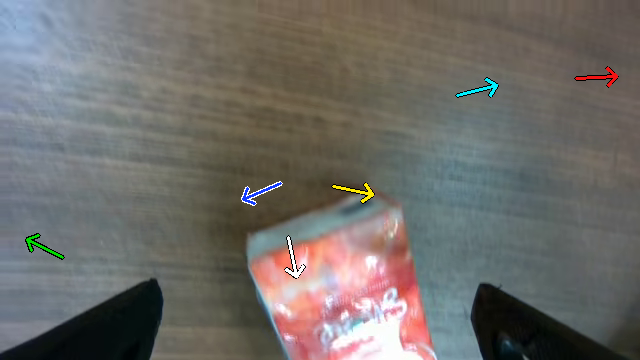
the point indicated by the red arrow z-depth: 13.9 cm
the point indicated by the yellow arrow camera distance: 12.8 cm
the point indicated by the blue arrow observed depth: 12.1 cm
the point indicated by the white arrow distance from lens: 9.6 cm
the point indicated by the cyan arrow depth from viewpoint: 13.0 cm
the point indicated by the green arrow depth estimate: 11.0 cm
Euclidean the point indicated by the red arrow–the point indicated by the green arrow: 24.0 cm
